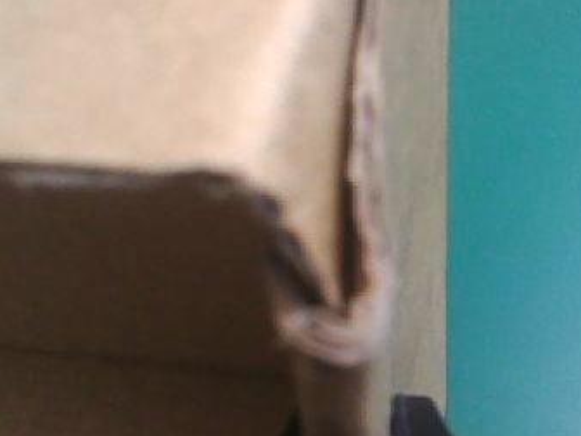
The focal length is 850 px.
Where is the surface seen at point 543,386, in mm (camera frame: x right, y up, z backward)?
(72, -48, -237)

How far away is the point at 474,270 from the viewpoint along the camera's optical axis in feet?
0.868

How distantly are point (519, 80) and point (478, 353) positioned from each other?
0.355ft

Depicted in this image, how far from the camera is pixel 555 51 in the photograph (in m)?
0.306

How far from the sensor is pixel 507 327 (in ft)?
0.822

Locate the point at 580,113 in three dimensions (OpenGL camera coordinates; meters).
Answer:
(0.099, 0.036, -0.288)

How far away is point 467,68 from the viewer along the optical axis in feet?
1.028

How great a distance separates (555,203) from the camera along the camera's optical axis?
0.887 feet

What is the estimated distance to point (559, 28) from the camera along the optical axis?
312 millimetres

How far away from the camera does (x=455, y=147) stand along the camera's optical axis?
0.294m

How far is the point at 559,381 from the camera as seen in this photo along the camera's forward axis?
23.7 cm

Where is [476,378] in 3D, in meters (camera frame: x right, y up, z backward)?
(0.054, -0.047, -0.244)

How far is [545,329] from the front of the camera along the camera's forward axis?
0.810 feet
